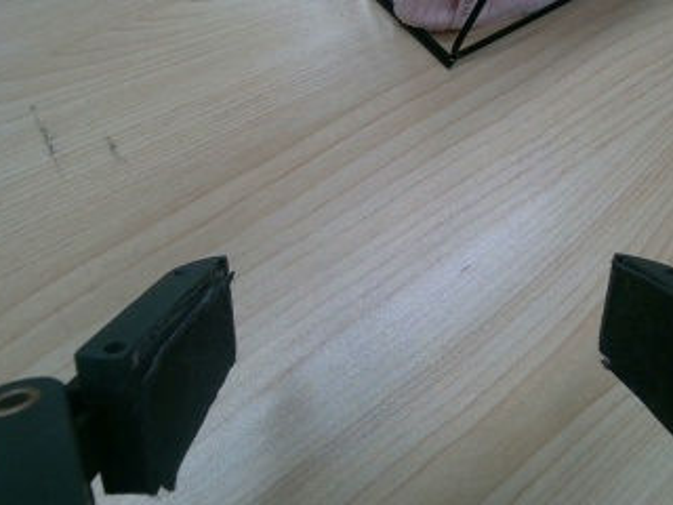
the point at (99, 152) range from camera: 190 millimetres.
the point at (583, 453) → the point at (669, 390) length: 73 millimetres.
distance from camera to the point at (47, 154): 190 millimetres.
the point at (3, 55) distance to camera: 213 millimetres.
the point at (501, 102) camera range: 196 millimetres.
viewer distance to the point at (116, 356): 64 millimetres.
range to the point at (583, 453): 136 millimetres.
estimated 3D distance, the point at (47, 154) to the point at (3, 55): 63 millimetres.
